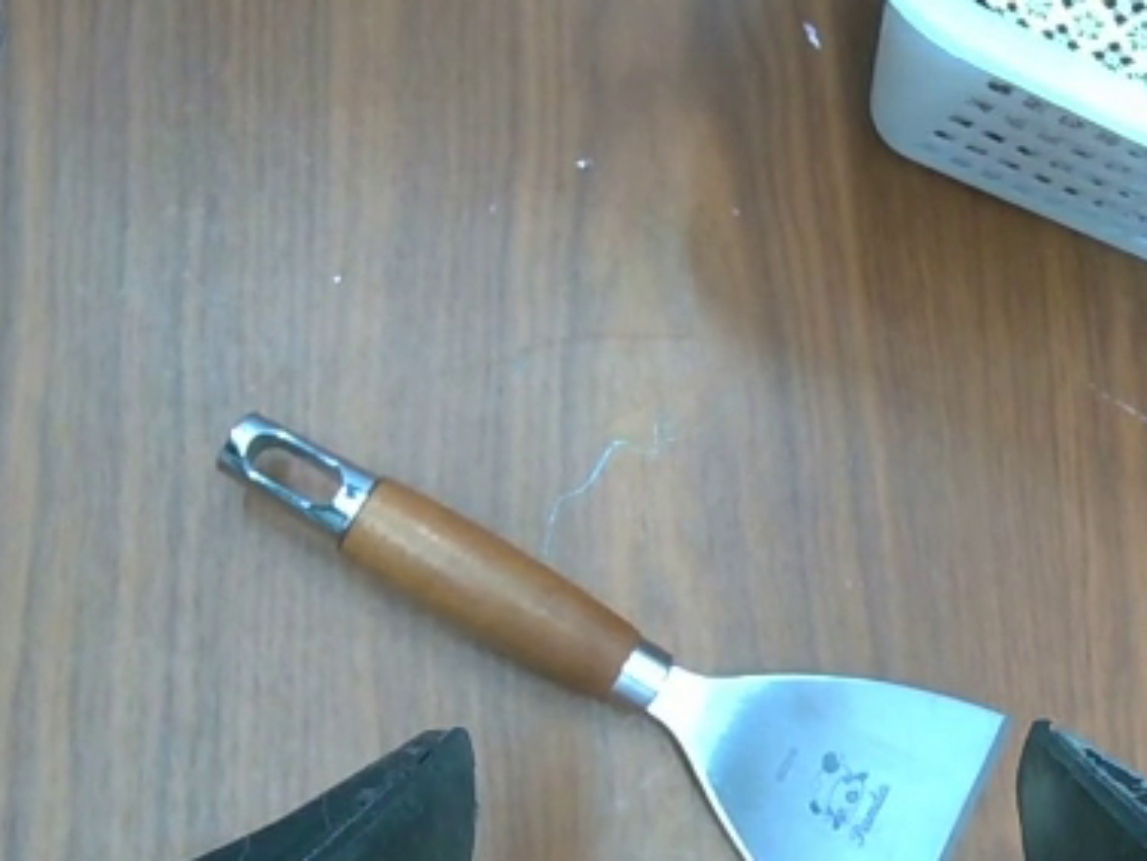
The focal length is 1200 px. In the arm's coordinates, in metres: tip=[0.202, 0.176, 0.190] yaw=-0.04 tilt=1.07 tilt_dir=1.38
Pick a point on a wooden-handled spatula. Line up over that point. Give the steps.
Wooden-handled spatula: pixel (841, 783)
Going straight down, the gripper lands at: (573, 790)
Offset right in the image: about 0.074 m
Offset up in the image: about 0.003 m
Image right, in the arm's axes = (cos(yaw), sin(yaw)) = (cos(-0.04), sin(-0.04)) = (0.999, -0.040)
Image up, in the arm's axes = (-sin(yaw), cos(yaw)) = (0.040, 0.999)
Move = offset right * image right + offset up * image up = 0.074 * (0.999, -0.040) + 0.003 * (0.040, 0.999) = (0.074, 0.000) m
New position = tip + move = (0.202, 0.176) + (0.074, 0.000) = (0.276, 0.176) m
Distance to move = sqrt(0.074^2 + 0.000^2) = 0.074 m
Lined up already (within 0.02 m)? 0.074 >= 0.02, so no
